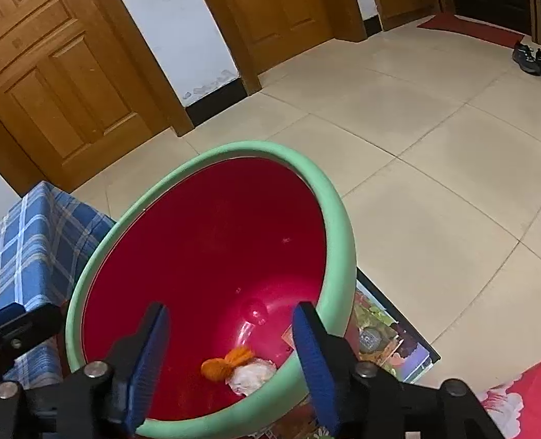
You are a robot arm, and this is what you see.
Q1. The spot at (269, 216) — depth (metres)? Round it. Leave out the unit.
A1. 0.32

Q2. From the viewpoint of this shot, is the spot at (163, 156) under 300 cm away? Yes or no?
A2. Yes.

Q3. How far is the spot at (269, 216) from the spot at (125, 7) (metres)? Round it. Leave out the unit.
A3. 1.38

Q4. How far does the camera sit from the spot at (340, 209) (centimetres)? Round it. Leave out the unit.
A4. 19

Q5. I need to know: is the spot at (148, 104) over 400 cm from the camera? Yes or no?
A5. No.

